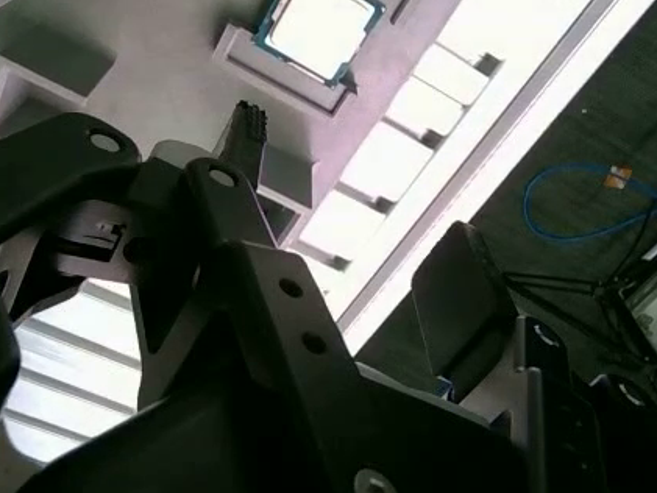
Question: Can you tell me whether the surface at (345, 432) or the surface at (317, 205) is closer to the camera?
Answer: the surface at (345, 432)

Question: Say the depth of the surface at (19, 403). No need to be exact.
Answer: roughly 37 cm

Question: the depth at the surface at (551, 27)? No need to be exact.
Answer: roughly 25 cm

